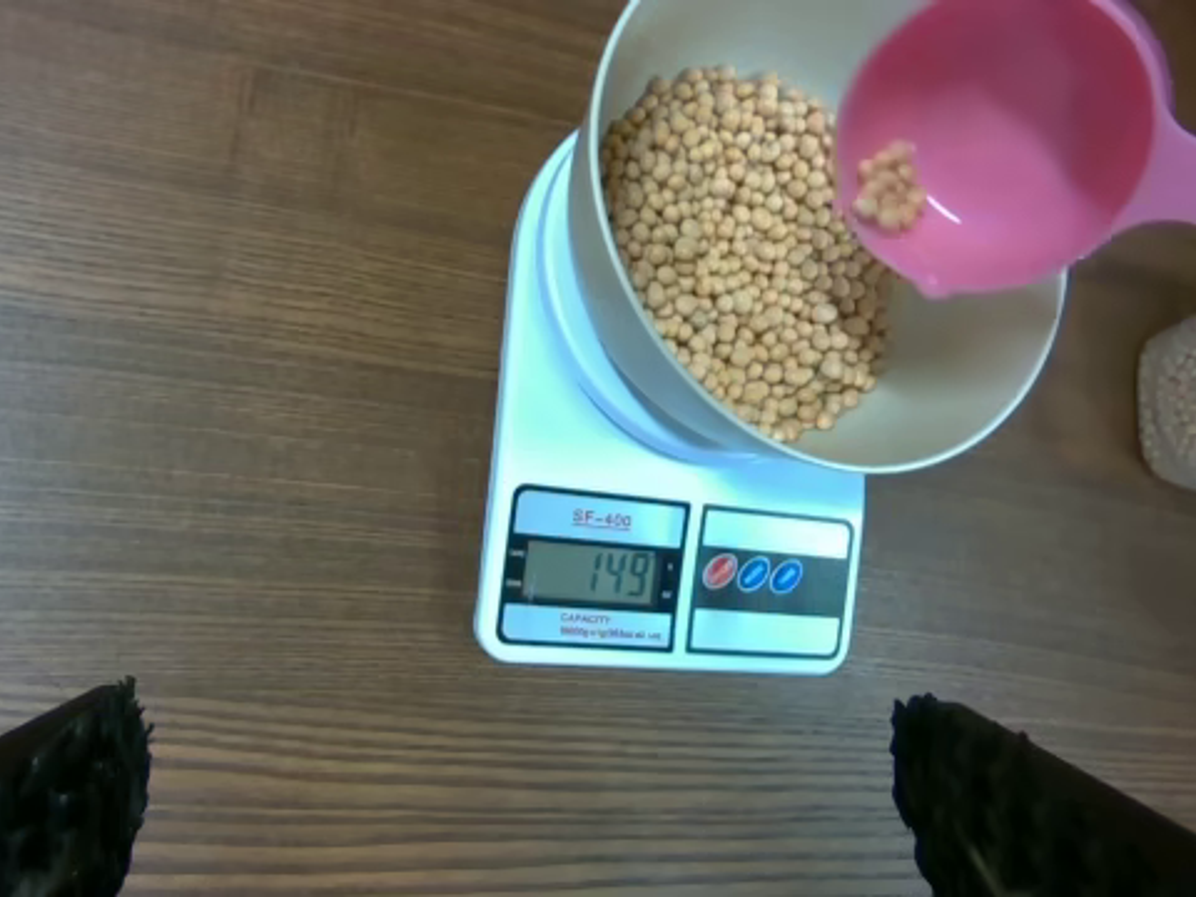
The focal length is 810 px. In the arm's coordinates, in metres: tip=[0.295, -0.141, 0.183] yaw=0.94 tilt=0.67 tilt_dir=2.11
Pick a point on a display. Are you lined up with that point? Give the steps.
Display: pixel (601, 574)
Spot straight below the gripper: (373, 628)
Error right in the picture ≈ 0.077 m
Error up in the picture ≈ 0.019 m
Picture right, in the arm's axes = (cos(yaw), sin(yaw)) = (cos(0.94), sin(0.94)) = (0.590, 0.808)
Picture up, in the arm's axes = (-sin(yaw), cos(yaw)) = (-0.808, 0.590)
Move = error right × picture right + error up × picture up = 0.077 × (0.590, 0.808) + 0.019 × (-0.808, 0.590) = (0.030, 0.073) m
Target = tip + move = (0.295, -0.141) + (0.030, 0.073) = (0.325, -0.068) m
Length of the move = √(0.030² + 0.073²) = 0.079 m
Lined up (within 0.02 m)? 0.079 ≥ 0.02, so no
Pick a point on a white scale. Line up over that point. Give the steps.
White scale: pixel (669, 544)
Spot straight below the gripper: (373, 628)
Error right in the picture ≈ 0.103 m
Error up in the picture ≈ 0.030 m
Picture right, in the arm's axes = (cos(yaw), sin(yaw)) = (cos(0.94), sin(0.94)) = (0.590, 0.808)
Picture up, in the arm's axes = (-sin(yaw), cos(yaw)) = (-0.808, 0.590)
Move = error right × picture right + error up × picture up = 0.103 × (0.590, 0.808) + 0.030 × (-0.808, 0.590) = (0.037, 0.101) m
Target = tip + move = (0.295, -0.141) + (0.037, 0.101) = (0.332, -0.040) m
Length of the move = √(0.037² + 0.101²) = 0.108 m
Already lined up (within 0.02 m)? 0.108 ≥ 0.02, so no
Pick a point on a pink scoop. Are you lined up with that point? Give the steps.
Pink scoop: pixel (1017, 85)
Spot straight below the gripper: (373, 628)
Error right in the picture ≈ 0.133 m
Error up in the picture ≈ 0.137 m
Picture right, in the arm's axes = (cos(yaw), sin(yaw)) = (cos(0.94), sin(0.94)) = (0.590, 0.808)
Picture up, in the arm's axes = (-sin(yaw), cos(yaw)) = (-0.808, 0.590)
Move = error right × picture right + error up × picture up = 0.133 × (0.590, 0.808) + 0.137 × (-0.808, 0.590) = (-0.032, 0.188) m
Target = tip + move = (0.295, -0.141) + (-0.032, 0.188) = (0.263, 0.047) m
Length of the move = √((-0.032)² + 0.188²) = 0.191 m
Lined up (within 0.02 m)? 0.191 ≥ 0.02, so no
